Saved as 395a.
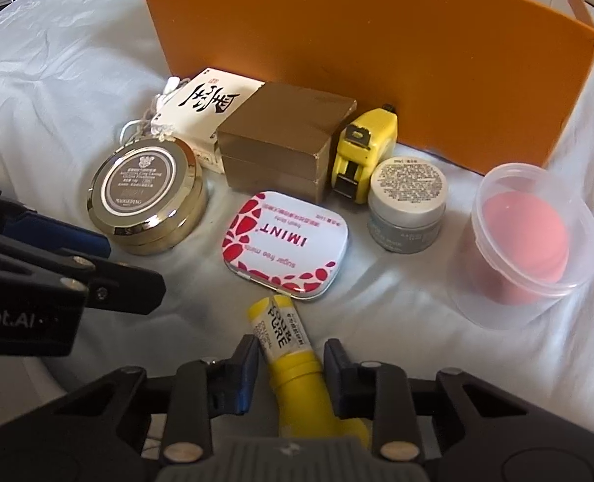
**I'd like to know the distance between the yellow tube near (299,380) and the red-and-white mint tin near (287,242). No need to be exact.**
about 7 cm

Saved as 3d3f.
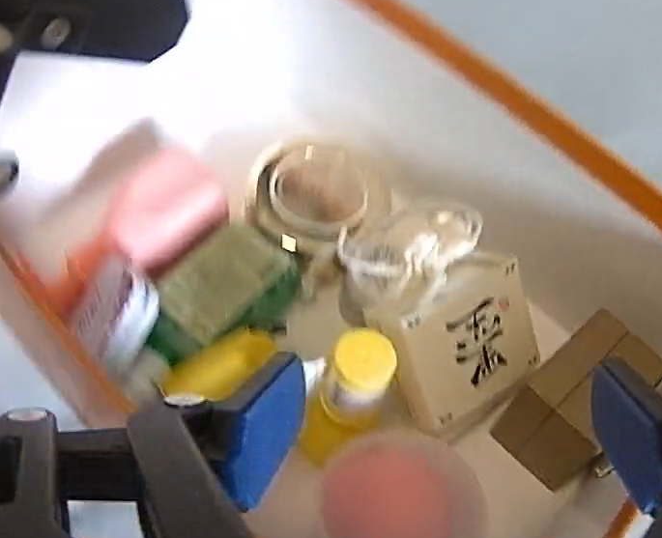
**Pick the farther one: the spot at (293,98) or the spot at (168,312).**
the spot at (293,98)

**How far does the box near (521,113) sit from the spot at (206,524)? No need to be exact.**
about 26 cm

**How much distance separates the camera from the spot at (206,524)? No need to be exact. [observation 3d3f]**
about 7 cm

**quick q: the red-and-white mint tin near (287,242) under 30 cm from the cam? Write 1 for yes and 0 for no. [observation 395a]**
1

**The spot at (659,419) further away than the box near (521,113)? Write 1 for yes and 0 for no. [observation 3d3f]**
0

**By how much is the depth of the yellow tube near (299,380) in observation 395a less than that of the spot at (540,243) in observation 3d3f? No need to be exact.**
21 cm

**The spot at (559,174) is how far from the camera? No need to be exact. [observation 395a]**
about 20 cm

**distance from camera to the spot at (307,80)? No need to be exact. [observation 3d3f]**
about 38 cm

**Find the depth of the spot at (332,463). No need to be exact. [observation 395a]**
about 5 cm

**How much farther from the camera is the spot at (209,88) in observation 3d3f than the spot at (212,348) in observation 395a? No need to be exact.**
26 cm

